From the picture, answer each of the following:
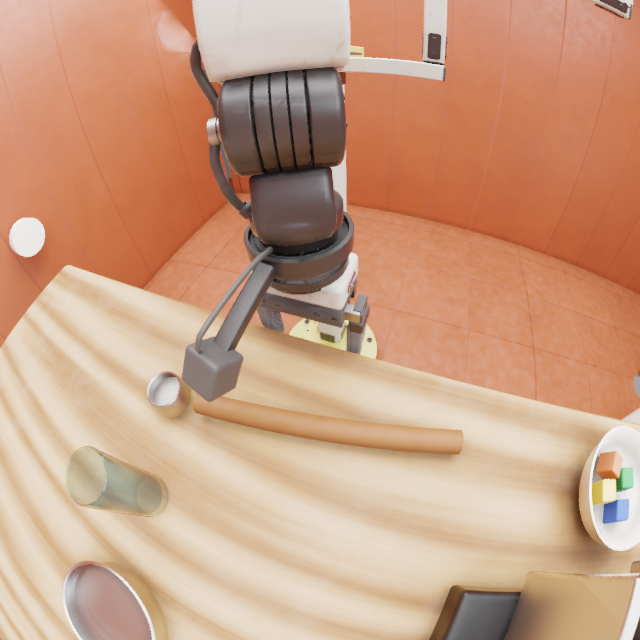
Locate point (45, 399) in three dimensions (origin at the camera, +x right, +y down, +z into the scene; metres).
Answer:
(-0.298, 0.086, 0.210)

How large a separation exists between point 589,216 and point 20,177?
287.4cm

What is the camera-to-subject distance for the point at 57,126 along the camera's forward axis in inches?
26.51

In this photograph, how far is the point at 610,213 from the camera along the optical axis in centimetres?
106.2

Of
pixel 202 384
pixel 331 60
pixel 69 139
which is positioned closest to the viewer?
pixel 331 60

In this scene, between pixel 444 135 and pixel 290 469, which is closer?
pixel 290 469

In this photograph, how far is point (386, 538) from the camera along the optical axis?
5.73 inches

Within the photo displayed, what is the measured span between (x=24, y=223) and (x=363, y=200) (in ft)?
6.10

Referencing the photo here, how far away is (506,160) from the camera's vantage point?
1.22m

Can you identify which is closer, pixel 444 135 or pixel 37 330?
pixel 37 330

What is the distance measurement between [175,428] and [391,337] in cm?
108.0

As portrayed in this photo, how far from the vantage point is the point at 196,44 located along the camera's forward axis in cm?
8.6

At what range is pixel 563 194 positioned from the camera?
117.4 cm

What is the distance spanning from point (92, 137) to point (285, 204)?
4.843 ft

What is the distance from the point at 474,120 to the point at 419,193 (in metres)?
0.58

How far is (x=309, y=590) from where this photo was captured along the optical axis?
0.414ft

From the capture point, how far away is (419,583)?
0.12m

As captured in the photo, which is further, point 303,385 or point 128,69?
point 128,69

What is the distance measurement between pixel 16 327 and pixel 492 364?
4.761 feet

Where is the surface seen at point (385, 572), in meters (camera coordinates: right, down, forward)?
(0.041, 0.156, 0.131)

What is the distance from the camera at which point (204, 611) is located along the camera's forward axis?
11.2 cm

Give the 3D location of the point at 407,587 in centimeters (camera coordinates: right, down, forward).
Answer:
(5.4, 16.6, 12.2)

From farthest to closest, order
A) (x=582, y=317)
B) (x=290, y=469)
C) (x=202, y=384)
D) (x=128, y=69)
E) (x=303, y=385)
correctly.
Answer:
(x=582, y=317), (x=128, y=69), (x=303, y=385), (x=290, y=469), (x=202, y=384)
